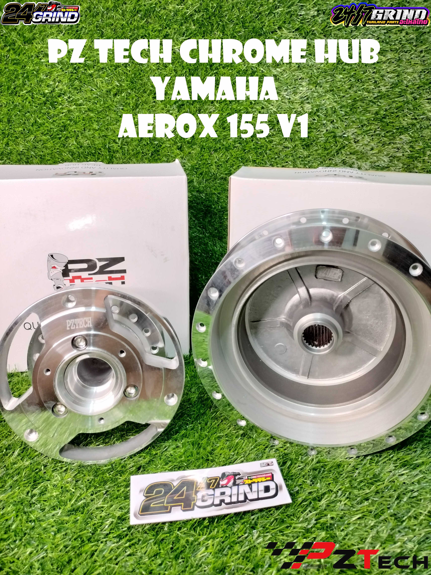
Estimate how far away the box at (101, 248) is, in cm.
51.4
